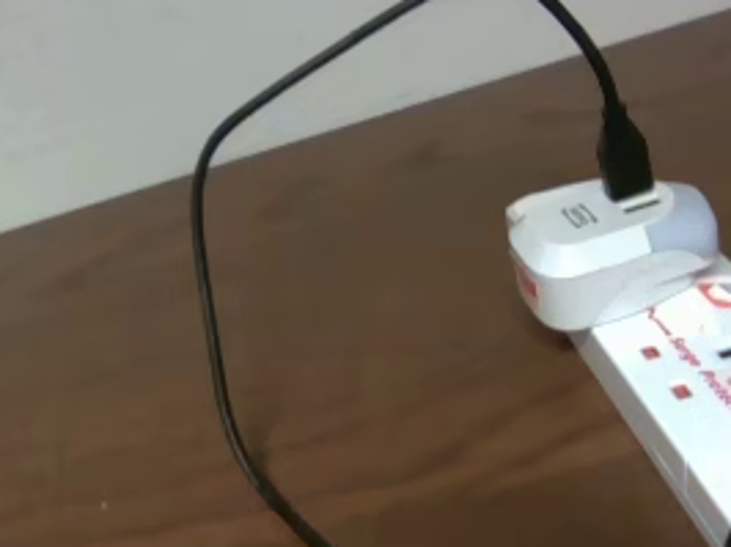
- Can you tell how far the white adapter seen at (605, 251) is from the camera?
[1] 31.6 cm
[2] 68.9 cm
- [1]
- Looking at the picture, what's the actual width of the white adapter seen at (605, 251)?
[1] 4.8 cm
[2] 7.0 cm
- [1]
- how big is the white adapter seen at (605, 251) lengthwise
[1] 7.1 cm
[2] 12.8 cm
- [1]
